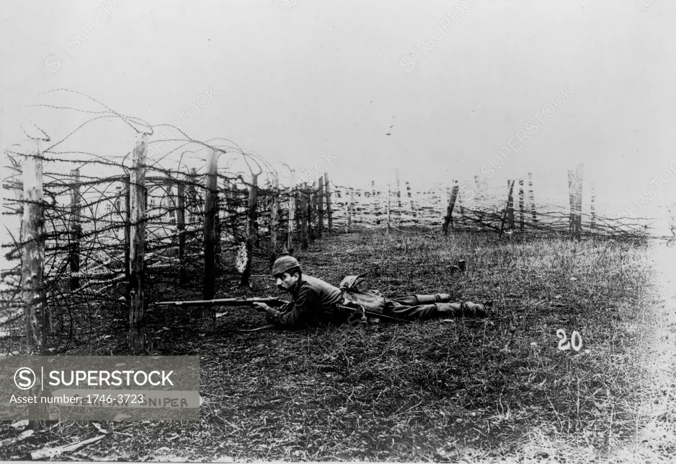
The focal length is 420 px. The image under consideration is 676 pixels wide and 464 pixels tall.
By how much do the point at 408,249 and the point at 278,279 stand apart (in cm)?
330

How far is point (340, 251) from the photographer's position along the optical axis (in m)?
6.73

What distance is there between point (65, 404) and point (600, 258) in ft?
18.1

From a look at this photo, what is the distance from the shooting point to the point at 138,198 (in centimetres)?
290

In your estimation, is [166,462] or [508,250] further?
[508,250]

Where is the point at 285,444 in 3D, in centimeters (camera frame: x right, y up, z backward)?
(-29, -118, -235)

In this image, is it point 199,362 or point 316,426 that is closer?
point 316,426

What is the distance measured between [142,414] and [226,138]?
213 cm

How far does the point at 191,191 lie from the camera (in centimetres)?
387

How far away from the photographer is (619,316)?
11.7 ft

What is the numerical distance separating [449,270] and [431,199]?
8.79ft

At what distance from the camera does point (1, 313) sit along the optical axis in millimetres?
2828

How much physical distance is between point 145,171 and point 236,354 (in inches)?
58.0

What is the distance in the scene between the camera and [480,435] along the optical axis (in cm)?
235

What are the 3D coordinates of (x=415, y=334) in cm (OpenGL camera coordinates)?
(63, -83, -343)

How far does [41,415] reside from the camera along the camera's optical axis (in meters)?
2.41

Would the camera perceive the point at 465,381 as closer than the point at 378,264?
Yes

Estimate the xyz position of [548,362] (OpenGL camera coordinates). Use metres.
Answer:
(1.43, -0.89, -2.89)

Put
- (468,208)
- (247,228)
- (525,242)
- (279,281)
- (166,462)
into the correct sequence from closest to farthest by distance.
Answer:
1. (166,462)
2. (279,281)
3. (247,228)
4. (525,242)
5. (468,208)

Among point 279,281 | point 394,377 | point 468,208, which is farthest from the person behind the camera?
point 468,208

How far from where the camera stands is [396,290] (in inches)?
188

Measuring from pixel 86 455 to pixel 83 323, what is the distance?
183 cm

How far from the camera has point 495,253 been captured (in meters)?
6.04
